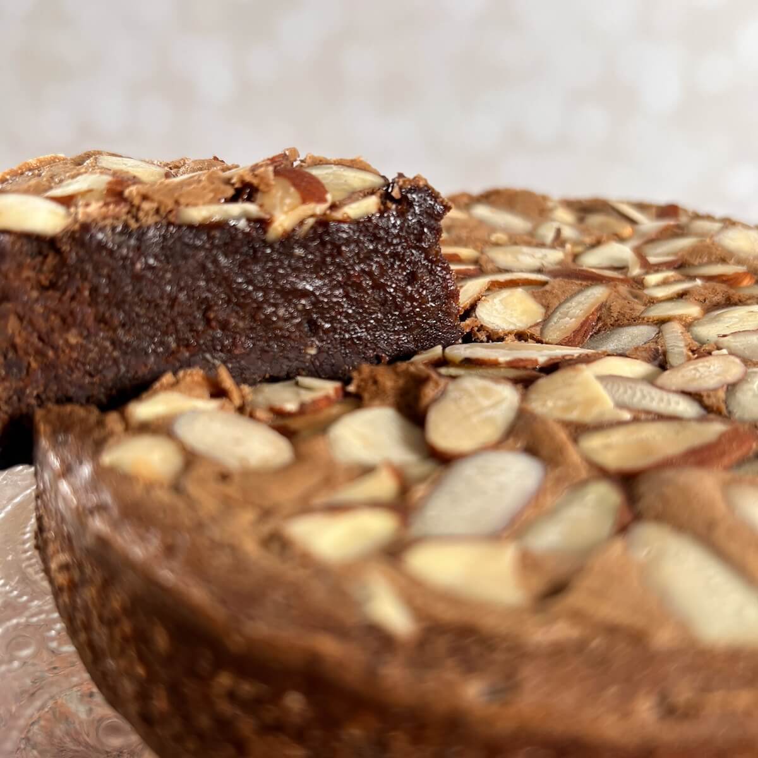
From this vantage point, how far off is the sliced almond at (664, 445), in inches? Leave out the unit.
6.5

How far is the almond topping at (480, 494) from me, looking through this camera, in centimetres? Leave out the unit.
15.5

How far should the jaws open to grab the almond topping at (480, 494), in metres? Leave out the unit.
0.009

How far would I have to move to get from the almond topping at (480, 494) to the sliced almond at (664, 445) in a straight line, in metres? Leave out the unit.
0.026

